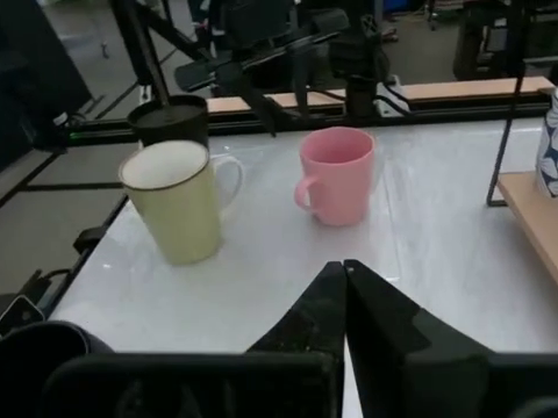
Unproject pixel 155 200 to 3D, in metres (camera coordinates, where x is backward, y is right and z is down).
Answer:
(-0.381, -0.122, -0.009)

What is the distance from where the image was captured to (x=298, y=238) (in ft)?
1.510

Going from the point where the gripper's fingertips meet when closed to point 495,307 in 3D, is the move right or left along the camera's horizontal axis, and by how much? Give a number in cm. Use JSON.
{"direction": "right", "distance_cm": 19.0}

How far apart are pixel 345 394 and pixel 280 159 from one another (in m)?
0.387

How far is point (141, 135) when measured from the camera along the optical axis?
55.8 centimetres

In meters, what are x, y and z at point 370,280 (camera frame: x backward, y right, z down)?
(-0.088, 0.022, 0.017)

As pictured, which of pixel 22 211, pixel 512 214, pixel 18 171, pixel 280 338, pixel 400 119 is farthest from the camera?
pixel 18 171

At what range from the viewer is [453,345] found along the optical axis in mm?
58

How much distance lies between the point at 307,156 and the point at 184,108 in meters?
0.260

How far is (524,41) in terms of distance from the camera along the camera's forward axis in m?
2.308

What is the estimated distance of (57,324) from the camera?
26.9 centimetres

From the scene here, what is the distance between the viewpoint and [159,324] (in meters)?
0.390

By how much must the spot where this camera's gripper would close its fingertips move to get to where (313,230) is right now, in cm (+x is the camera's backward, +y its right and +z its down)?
(-36.0, 2.5, 0.8)

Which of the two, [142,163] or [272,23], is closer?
[272,23]

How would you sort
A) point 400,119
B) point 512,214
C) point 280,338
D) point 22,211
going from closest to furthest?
point 280,338 → point 512,214 → point 400,119 → point 22,211

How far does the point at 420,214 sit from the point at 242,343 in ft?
0.870

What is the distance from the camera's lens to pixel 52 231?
7.331ft

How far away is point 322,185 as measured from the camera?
422 mm

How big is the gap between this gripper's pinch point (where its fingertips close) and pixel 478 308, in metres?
0.307

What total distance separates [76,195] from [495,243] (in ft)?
8.583

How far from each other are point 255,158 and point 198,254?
0.233 m

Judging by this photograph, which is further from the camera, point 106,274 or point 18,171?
point 18,171

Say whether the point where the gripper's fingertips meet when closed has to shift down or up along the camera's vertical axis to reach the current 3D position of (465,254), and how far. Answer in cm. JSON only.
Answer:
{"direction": "down", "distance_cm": 3.2}

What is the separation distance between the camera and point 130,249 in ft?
1.605

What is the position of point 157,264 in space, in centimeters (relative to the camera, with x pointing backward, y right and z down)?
(-46.1, -14.5, 6.6)

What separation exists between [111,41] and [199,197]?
4303 millimetres

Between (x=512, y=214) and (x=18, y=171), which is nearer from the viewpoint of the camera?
(x=512, y=214)
